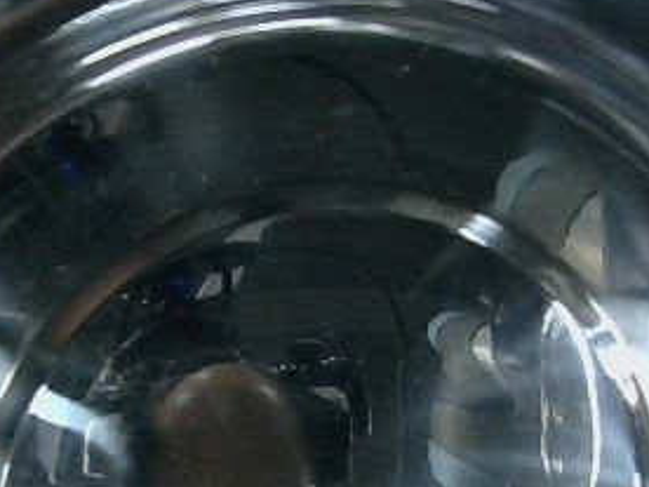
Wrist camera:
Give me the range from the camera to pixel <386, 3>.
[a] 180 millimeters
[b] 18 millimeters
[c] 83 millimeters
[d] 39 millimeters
[a]
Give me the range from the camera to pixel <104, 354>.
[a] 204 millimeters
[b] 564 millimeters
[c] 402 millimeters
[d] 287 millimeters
[a]
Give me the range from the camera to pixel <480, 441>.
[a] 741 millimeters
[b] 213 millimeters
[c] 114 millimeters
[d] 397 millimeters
[b]
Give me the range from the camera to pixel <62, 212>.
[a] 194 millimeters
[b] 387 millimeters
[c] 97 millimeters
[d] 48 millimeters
[a]
